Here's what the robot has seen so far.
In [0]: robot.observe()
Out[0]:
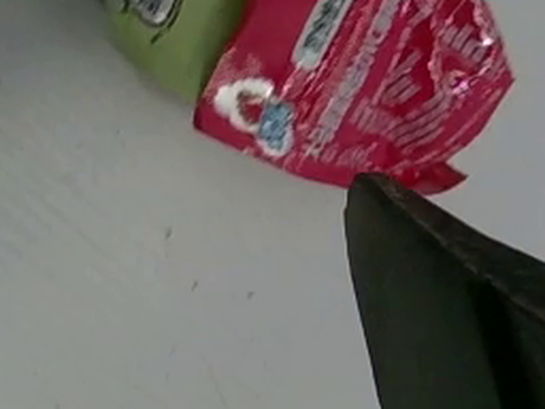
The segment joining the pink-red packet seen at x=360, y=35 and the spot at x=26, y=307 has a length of 102 mm.
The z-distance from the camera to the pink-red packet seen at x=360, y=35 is 200 mm.
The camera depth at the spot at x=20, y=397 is 205 mm.
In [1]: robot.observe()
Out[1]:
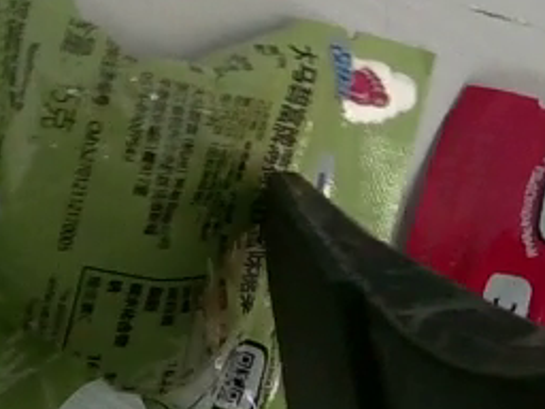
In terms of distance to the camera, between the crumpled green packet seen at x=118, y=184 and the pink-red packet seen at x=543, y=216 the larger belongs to the pink-red packet.
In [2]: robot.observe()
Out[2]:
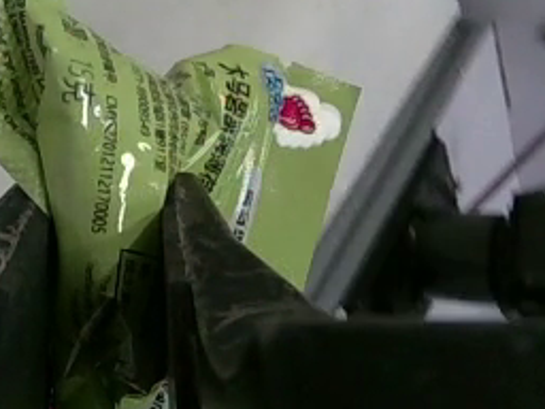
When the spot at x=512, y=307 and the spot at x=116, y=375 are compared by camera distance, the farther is the spot at x=512, y=307.
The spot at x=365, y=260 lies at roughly 542 mm from the camera.
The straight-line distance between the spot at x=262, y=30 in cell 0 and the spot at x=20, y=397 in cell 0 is 106 mm.
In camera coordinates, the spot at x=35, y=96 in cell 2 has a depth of 118 mm.
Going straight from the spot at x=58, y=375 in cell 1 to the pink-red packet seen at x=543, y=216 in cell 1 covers 92 mm.
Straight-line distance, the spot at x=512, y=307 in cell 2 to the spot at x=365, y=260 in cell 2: 93 mm.
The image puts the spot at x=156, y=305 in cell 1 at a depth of 123 mm.
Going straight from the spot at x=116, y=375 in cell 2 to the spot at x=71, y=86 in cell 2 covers 44 mm.
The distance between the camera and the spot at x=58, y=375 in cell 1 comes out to 124 mm.
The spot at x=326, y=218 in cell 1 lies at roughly 119 mm from the camera.
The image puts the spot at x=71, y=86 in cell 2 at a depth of 115 mm.
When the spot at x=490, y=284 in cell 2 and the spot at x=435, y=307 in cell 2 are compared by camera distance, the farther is the spot at x=435, y=307 in cell 2.
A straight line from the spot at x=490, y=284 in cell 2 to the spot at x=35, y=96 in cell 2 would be 482 mm long.
